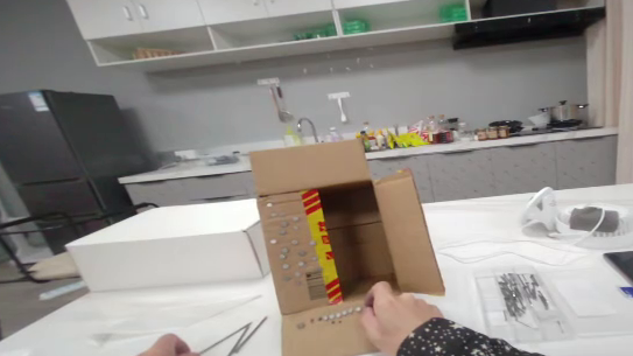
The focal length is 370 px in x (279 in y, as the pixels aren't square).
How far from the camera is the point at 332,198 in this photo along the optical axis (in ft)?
2.084

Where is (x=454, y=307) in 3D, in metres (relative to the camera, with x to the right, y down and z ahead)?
(0.182, 0.234, 0.460)

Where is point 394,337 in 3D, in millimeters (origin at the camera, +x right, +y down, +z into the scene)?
(80, 224, 375)

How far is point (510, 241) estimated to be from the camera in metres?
0.639

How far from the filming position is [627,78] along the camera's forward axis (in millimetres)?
1715

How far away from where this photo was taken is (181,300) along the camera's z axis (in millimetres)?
736

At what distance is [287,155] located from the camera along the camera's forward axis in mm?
505

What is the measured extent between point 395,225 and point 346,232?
224 mm

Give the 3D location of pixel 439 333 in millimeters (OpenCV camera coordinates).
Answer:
(119, 206, 342)

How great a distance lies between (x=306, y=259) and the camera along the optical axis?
1.629ft

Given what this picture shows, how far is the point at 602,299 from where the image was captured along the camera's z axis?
38.8cm

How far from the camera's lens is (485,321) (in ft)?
1.346

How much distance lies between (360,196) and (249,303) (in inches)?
11.34

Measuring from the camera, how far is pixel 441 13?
2.246m
